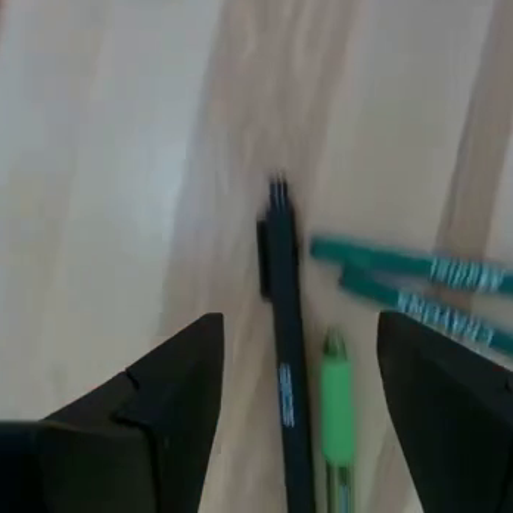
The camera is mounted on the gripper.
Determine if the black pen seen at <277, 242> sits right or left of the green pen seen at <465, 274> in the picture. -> Left.
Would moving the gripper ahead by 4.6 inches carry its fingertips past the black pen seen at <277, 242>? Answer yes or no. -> Yes.
